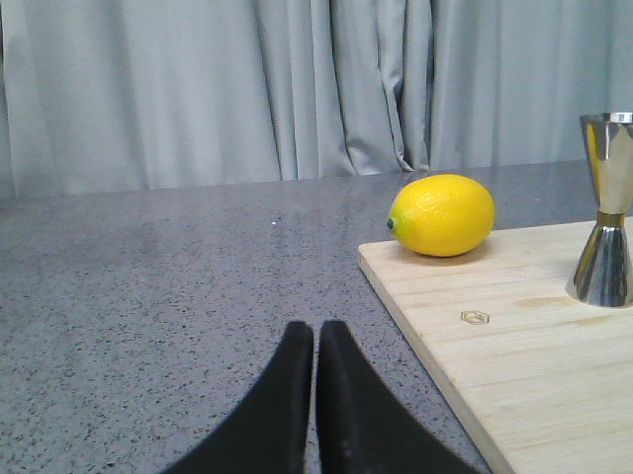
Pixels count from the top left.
(1) What's the approach distance from the fingertips to the jigger?
Solution: 176 millimetres
(2) Can you tell me the distance from the gripper's fingers to the lemon?
Solution: 261 millimetres
(3) Quick one: is the jigger leftward of the tool tip? (yes/no)
Solution: no
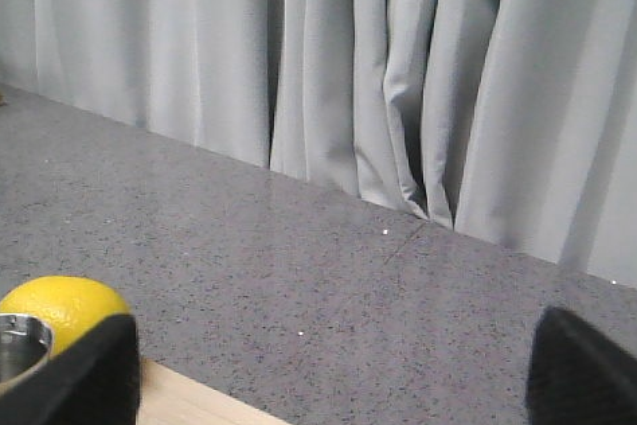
(4) What's the approach distance from the fingertips to the lemon located at (73, 305)?
Solution: 235 millimetres
(5) Quick one: is the lemon located at (73, 305) leftward of the tool tip? (yes/no)
Solution: yes
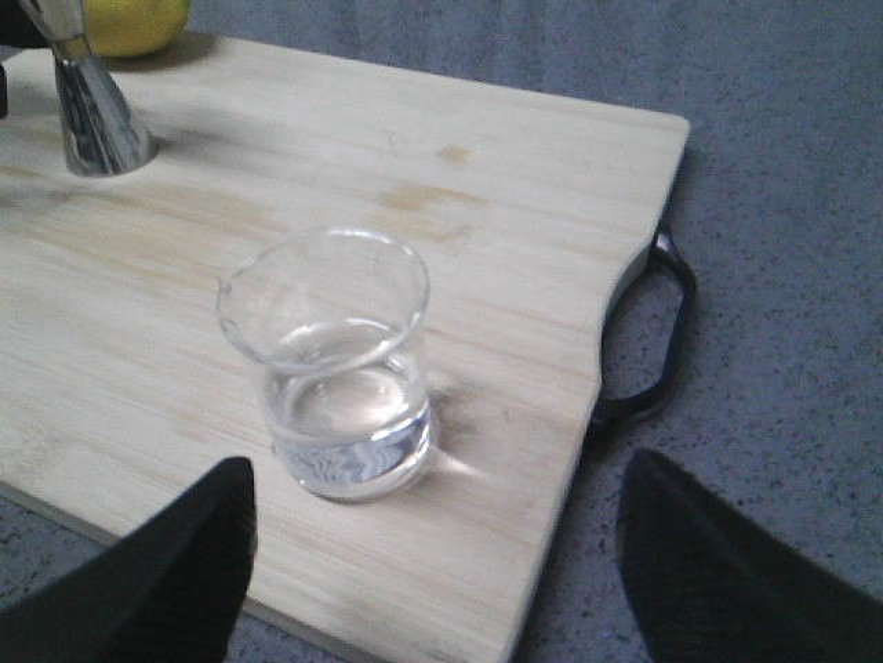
(6) What's the approach distance from the fingertips to the lemon?
Solution: 290 millimetres
(7) Quick one: is the lemon leftward of the tool tip? (yes/no)
Solution: yes
